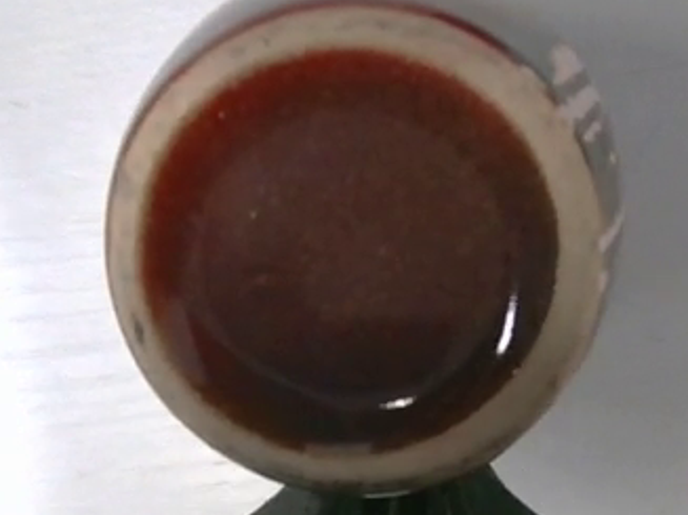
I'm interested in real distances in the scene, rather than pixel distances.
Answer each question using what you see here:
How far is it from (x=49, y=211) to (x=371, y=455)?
12.9cm

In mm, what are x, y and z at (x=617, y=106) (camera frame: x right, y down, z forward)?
(53, -29, 158)

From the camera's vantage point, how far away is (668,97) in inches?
6.12

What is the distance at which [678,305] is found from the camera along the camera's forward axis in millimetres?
159

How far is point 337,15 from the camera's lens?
74 mm

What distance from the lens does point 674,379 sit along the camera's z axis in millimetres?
161

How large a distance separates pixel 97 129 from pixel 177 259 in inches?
4.42

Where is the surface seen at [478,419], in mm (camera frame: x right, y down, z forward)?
(13, 15, 77)

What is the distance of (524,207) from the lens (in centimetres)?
7.3

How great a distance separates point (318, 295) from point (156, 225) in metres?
0.02

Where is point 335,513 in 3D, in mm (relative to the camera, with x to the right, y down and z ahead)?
(-1, 31, 97)

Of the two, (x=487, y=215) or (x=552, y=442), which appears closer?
(x=487, y=215)

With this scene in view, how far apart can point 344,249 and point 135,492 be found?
0.14 m

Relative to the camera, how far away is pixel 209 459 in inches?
7.29

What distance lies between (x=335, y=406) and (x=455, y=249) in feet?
0.06

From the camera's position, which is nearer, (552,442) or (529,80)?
(529,80)

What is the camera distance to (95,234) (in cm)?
18.4

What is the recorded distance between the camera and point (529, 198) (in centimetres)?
7.3

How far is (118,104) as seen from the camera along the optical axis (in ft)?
0.59
